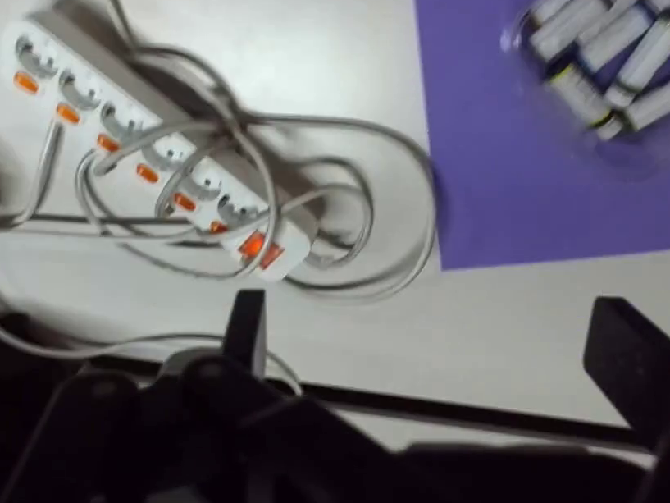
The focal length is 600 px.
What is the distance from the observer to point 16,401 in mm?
666

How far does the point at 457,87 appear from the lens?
52.7 centimetres

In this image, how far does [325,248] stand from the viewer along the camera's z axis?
0.615 m

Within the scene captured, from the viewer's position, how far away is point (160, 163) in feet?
1.748

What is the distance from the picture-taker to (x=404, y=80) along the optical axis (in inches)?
20.81

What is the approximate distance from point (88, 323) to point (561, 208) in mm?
538

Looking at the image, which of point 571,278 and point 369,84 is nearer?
point 369,84

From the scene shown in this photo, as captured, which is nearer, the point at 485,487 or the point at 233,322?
the point at 485,487

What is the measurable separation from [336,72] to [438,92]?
91mm

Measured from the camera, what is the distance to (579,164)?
55.2cm

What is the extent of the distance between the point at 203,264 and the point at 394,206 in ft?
0.708

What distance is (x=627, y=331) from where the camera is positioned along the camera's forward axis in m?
0.144

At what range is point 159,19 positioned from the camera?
0.521m

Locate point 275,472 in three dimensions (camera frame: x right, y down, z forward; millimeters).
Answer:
(-9, 34, 92)

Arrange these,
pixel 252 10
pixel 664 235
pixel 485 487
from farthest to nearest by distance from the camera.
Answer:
pixel 664 235, pixel 252 10, pixel 485 487

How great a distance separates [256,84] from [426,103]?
0.154 metres

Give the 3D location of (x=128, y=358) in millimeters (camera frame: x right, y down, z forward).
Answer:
(-252, 130, 727)
